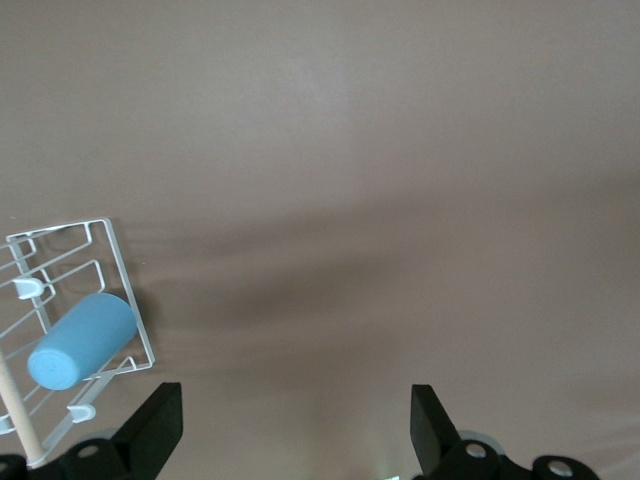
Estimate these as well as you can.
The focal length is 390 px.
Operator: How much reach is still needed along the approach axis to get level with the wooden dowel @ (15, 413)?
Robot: It's 8.8 in.
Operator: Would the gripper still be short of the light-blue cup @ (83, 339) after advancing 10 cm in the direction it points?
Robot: yes
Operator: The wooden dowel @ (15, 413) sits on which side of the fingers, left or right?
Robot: From what I can see, left.
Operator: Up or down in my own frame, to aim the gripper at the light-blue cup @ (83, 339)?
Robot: Shift down.
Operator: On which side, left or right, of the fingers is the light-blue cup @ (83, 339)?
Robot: Should be left.
